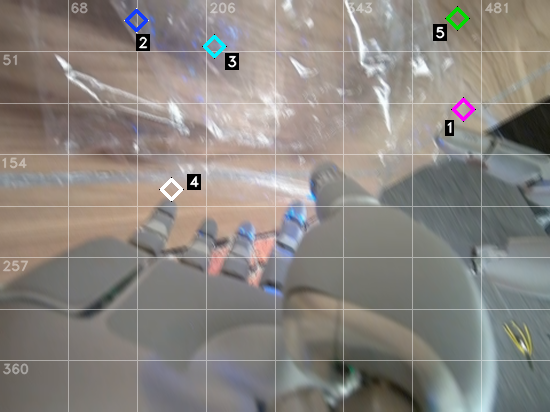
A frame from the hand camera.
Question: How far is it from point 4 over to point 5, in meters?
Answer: Approx. 0.290m

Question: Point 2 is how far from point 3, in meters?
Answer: Approx. 0.043m

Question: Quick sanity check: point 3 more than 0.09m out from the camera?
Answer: Yes

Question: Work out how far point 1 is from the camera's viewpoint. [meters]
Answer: Approx. 0.419m

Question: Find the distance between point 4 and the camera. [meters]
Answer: Approx. 0.274m

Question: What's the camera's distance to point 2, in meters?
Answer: Approx. 0.118m

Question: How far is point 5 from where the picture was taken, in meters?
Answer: Approx. 0.220m

